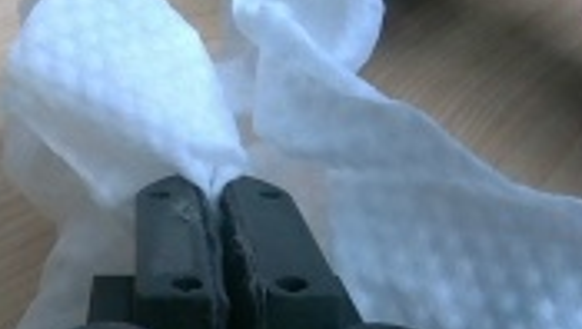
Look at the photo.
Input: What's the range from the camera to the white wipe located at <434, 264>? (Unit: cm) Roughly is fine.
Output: around 11 cm
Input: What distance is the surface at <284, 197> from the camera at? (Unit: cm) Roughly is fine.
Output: around 10 cm
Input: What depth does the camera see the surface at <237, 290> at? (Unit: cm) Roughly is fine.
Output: around 9 cm
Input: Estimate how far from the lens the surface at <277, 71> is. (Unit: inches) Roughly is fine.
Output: around 5 in
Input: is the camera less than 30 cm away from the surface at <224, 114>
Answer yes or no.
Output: yes
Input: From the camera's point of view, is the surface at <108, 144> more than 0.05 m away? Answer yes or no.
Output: yes
